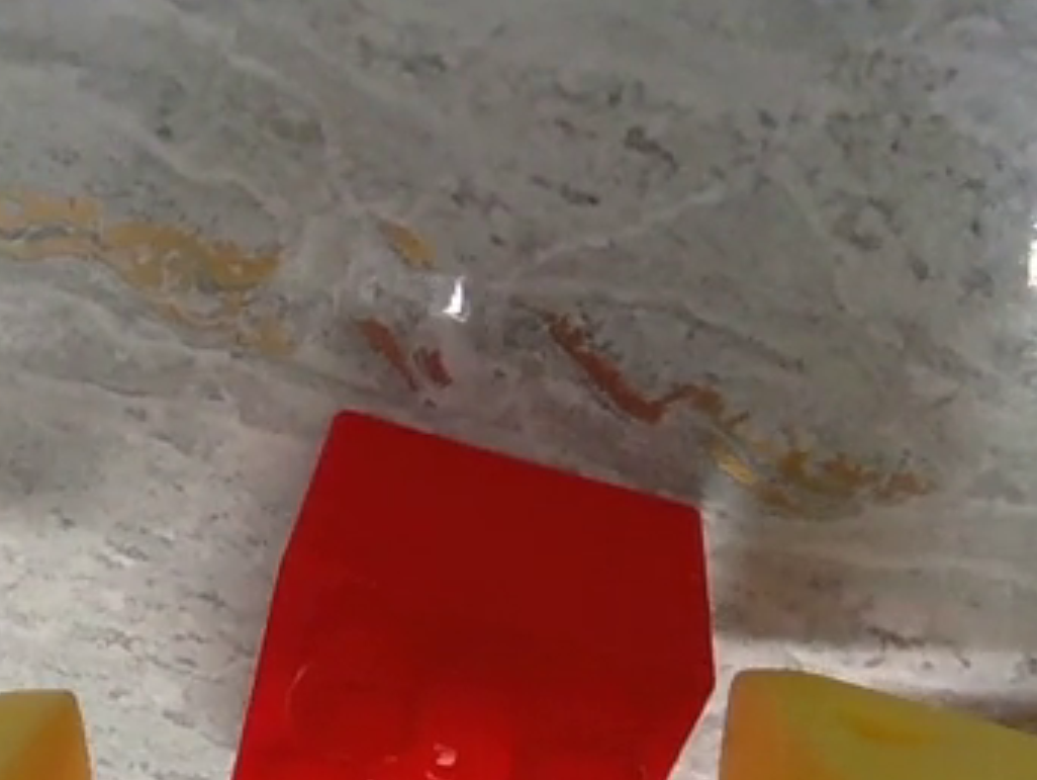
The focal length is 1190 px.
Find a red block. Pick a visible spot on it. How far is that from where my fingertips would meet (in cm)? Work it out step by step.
Where the fingertips would meet: pixel (405, 738), depth ≈ 9.3 cm
Red block: pixel (486, 654), depth ≈ 8.5 cm
Ahead = object depth - fingertip depth = 8.5 - 9.3 = -0.8 cm
Right of the fingertips ≈ 0.6 cm
Down from the fingertips ≈ -0.9 cm
Straight-line distance = sqrt(ahead^2 + right^2 + down^2) = sqrt((-0.8)^2 + 0.6^2 + (-0.9)^2) = 1.3 cm
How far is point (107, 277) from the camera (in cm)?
9.6
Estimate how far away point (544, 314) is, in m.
0.091
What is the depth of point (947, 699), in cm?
10.2
